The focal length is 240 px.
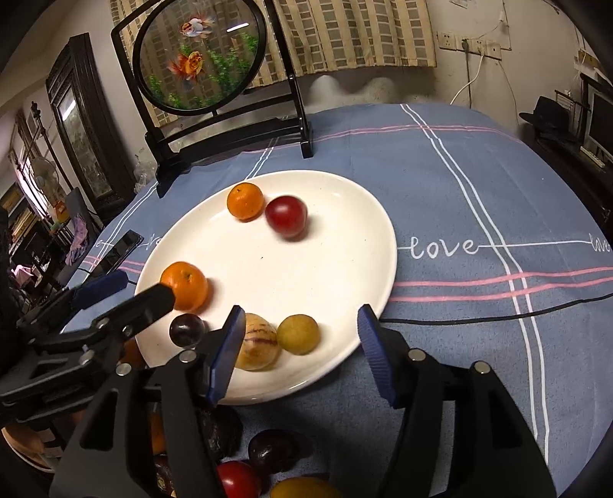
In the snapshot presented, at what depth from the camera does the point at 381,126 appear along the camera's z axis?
1.249 feet

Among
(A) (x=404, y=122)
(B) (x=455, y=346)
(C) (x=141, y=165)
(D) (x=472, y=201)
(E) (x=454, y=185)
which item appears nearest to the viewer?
(B) (x=455, y=346)

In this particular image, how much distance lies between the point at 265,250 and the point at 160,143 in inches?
17.05

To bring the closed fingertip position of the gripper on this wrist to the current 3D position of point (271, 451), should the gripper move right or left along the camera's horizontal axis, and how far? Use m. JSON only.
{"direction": "left", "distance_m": 0.019}

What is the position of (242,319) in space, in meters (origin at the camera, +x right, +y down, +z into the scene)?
(-0.030, 0.035, 0.111)

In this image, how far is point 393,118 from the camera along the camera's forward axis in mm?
393

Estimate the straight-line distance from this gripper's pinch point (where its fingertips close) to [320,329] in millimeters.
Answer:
38

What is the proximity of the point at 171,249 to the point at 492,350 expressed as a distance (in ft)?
1.069

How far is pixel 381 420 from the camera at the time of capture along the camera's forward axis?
0.357 feet

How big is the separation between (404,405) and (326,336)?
9.3cm

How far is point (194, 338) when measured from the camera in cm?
16.0

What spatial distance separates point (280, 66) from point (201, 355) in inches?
38.83

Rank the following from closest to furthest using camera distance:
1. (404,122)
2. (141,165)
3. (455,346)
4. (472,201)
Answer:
(455,346) → (472,201) → (404,122) → (141,165)

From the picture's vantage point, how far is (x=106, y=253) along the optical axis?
1.104ft

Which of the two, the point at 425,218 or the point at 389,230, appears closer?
the point at 389,230

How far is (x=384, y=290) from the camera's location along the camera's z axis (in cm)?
13.9

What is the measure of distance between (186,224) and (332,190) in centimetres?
18.2

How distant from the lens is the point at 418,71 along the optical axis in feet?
2.272

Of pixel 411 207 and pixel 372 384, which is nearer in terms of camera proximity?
pixel 372 384

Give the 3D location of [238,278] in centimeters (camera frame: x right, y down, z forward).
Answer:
(-6.2, 2.7, 21.7)

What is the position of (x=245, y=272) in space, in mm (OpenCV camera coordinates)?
(-55, 22, 219)

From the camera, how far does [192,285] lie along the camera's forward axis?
0.631 feet

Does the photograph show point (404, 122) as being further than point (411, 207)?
Yes

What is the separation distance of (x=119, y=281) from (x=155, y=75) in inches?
17.72

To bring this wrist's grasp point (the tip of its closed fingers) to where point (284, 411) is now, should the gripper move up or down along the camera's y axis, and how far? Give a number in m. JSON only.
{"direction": "down", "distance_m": 0.069}

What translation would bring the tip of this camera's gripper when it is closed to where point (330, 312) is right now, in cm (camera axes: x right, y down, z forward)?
(1.8, 1.0, 3.9)

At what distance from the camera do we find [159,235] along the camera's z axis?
31.9 cm
